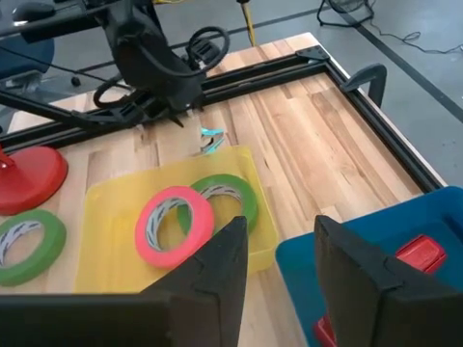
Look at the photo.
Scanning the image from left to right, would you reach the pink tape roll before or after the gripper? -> before
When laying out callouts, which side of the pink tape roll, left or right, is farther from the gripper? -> left
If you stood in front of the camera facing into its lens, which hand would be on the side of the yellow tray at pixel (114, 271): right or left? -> right
